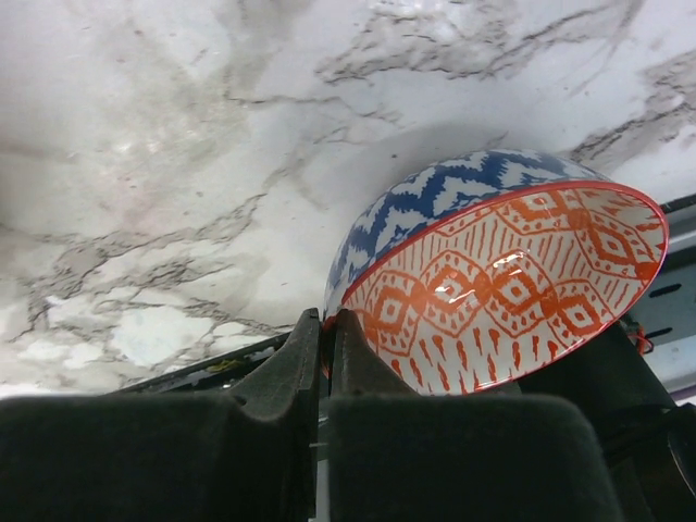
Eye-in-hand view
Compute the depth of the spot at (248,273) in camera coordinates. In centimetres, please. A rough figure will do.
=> I'd estimate 20 cm.
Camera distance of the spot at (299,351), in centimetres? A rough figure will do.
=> I'd say 10 cm.
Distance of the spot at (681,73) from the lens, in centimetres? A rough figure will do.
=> 15 cm from the camera.
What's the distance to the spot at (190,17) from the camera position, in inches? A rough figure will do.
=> 5 in from the camera.
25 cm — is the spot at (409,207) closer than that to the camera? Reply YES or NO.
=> YES
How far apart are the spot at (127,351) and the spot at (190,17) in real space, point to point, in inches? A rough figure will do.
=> My estimate is 7 in.
